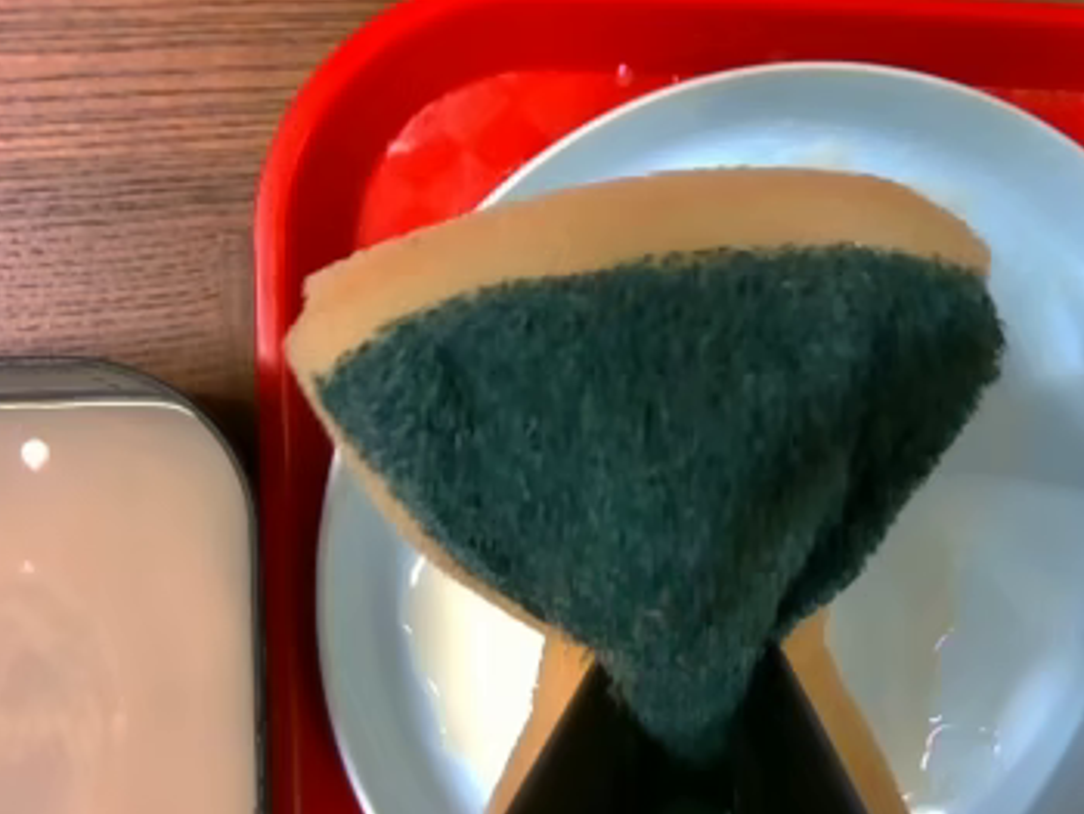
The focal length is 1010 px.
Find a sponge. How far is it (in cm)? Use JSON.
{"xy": [648, 372], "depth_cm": 7.3}
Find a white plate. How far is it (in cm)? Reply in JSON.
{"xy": [1042, 626], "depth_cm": 21.5}
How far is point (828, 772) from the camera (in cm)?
6.8
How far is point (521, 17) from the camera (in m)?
0.177
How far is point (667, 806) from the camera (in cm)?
7.9
